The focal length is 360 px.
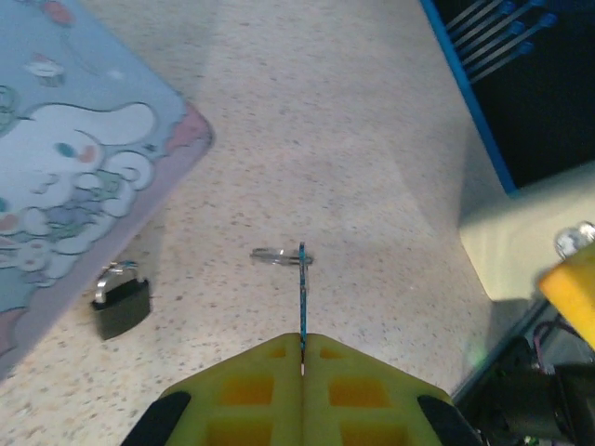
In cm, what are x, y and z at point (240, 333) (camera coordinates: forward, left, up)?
(25.8, 4.1, -7.9)

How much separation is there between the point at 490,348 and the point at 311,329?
0.264 metres

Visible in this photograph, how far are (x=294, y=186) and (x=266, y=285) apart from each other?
0.315ft

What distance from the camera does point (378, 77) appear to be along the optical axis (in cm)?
46.2

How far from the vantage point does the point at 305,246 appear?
0.313 meters

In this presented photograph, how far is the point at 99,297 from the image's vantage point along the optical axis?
0.608ft

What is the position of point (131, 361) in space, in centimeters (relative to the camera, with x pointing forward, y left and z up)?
(21.4, 9.9, -8.3)

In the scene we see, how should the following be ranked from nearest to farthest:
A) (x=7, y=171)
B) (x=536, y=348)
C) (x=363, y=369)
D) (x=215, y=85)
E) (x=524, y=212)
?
(x=363, y=369)
(x=7, y=171)
(x=215, y=85)
(x=524, y=212)
(x=536, y=348)

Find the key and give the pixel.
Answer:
[302,288]

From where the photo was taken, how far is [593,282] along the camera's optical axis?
138 mm

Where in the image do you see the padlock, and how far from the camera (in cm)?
(121,305), 19.5 cm

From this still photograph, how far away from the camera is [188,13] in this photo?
316 millimetres

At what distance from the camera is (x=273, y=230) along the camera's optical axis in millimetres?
300

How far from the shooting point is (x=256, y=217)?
29.4 cm

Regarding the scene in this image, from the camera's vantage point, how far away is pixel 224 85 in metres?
0.315

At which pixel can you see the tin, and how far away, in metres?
(74,167), 0.159 metres

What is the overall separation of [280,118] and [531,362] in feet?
1.423

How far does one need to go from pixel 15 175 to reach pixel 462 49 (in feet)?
2.301

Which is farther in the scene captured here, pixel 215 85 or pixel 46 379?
pixel 215 85

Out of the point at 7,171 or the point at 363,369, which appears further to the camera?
the point at 7,171
